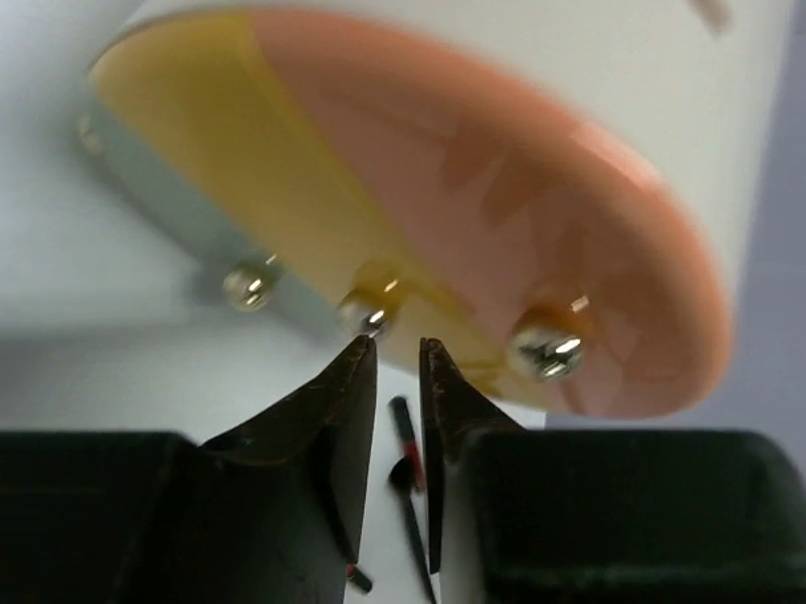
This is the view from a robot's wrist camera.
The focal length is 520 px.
State the lateral offset of the small metal knob at (x=545, y=354) with respect to the gripper tips.
Right 43 millimeters
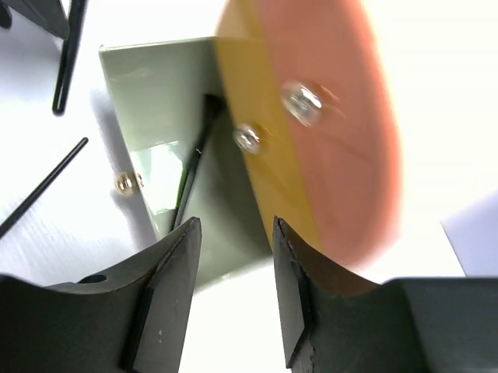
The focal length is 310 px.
State the lateral offset of the slim black stick at (x=16, y=215) with respect to the gripper tips.
Left 216 millimeters
